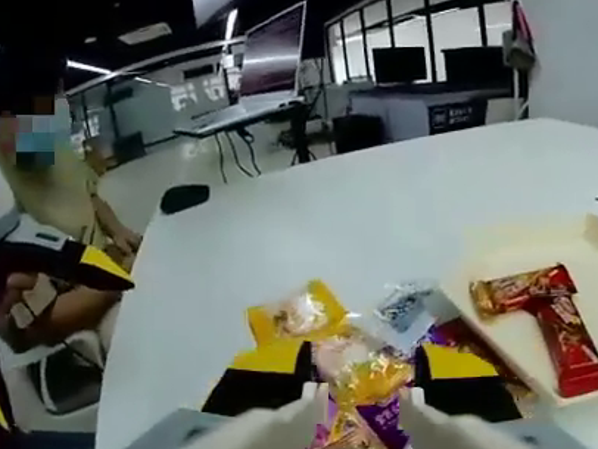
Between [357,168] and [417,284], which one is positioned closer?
[417,284]

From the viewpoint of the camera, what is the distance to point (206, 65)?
5.249 m

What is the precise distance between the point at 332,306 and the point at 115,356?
20.5 cm

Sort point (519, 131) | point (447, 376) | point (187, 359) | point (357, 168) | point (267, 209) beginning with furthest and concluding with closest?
point (519, 131)
point (357, 168)
point (267, 209)
point (187, 359)
point (447, 376)

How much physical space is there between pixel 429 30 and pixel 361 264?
4409 millimetres

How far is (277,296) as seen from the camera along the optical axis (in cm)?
27.5

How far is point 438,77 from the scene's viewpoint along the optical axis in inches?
140.69

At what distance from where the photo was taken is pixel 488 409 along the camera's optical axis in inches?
2.38

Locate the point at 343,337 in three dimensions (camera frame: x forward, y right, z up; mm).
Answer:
(194, 27, -75)

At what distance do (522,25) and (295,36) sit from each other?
2241 millimetres

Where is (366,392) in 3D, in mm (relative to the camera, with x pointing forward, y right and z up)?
(157, 34, -97)

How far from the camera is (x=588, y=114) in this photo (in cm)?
144.8

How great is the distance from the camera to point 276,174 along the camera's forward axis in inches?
24.54

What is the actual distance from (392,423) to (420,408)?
0.084 meters

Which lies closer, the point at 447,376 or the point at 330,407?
the point at 447,376

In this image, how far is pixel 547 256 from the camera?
0.705 feet

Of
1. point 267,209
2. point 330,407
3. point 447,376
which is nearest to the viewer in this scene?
point 447,376

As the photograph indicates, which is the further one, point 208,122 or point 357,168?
point 208,122

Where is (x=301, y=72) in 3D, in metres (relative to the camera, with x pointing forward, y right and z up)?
(0.639, -0.006, 0.337)

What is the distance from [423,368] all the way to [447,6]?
4385 millimetres

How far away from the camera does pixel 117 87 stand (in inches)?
192.62

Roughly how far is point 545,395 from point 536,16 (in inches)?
109.10

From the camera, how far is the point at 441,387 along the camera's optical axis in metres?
0.076
